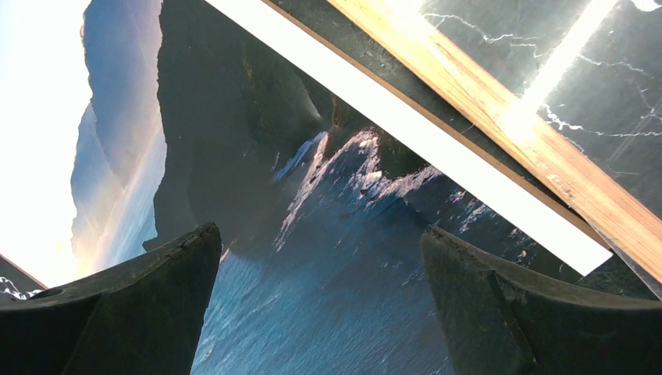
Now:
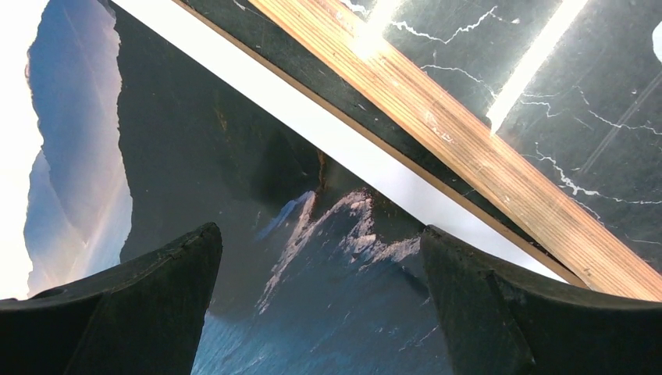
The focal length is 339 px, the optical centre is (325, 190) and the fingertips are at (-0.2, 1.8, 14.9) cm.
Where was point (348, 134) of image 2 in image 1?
[358, 78]
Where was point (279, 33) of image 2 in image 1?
out of view
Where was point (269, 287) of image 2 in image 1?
[286, 225]
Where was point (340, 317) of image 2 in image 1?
[349, 253]
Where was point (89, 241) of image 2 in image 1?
[127, 186]
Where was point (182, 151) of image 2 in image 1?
[212, 98]
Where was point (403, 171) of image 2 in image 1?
[409, 111]
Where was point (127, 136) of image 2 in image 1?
[165, 87]
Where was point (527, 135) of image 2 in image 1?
[517, 76]
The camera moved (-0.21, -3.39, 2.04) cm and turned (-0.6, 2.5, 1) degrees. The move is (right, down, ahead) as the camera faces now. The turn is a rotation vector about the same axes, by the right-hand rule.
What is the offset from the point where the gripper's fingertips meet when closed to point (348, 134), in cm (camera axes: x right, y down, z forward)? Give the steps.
Same point in image 1: (358, 78)
Lens distortion: small
Without the rotation = (358, 78) rotated by (0.6, -2.5, -1) degrees = (341, 74)
Disparity in y = 74 - 134 = -60 px
Pixels from centre = 74 - 190 = -116 px
Depth = (focal length × move down - pixels from centre × move ahead) / disparity = (339 × (-3.39) - (-116) × 2.04) / (-60) = (-1149.21 - (-236.64)) / (-60) = -912.57 / (-60) = 15.2 cm
Right of the camera = (x - centre x) × depth / focal length = (348 - 325) × 15.2 / 339 = 1.0 cm
Down from the camera = (y - centre y) × depth / focal length = (134 - 190) × 15.2 / 339 = -2.5 cm
Offset = (right, down, depth) - fingertips = (1.0, -2.5, 15.2) - (-0.2, 1.8, 14.9) = (1.2, -4.3, 0.3) cm
Would the fingertips close on that exact spot? no
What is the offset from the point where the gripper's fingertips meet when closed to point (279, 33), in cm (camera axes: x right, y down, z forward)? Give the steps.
Same point in image 1: out of view, so can't triangulate
Depth by eye ≈ 14.6 cm
Right of the camera = (x - centre x) × depth / focal length = (279 - 325) × 14.6 / 339 = -2.0 cm
Down from the camera = (y - centre y) × depth / focal length = (33 - 190) × 14.6 / 339 = -6.8 cm
Offset = (right, down, depth) - fingertips = (-2.0, -6.8, 14.6) - (-0.2, 1.8, 14.9) = (-1.8, -8.6, -0.3) cm
Would the fingertips close on that exact spot? no
